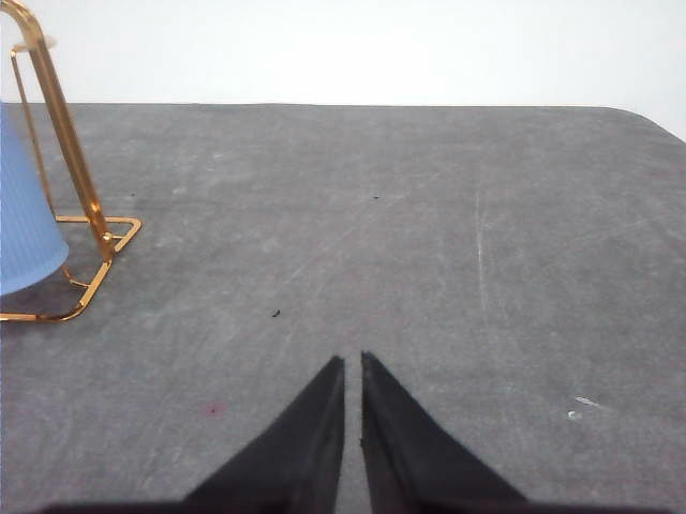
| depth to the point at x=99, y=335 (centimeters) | 29 |
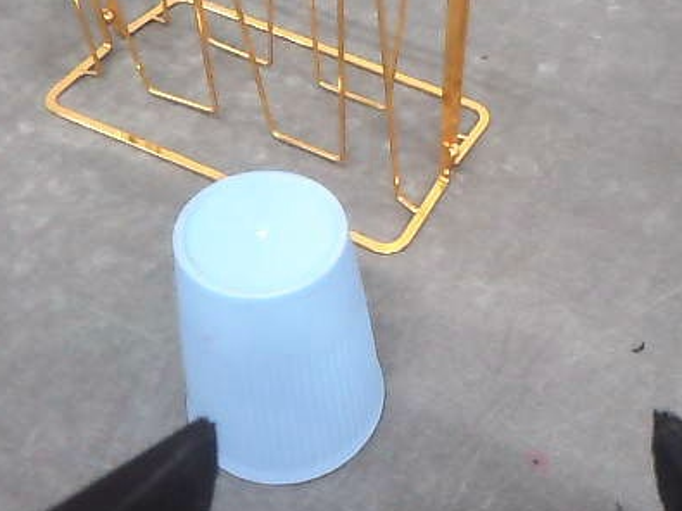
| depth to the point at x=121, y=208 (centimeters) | 42 |
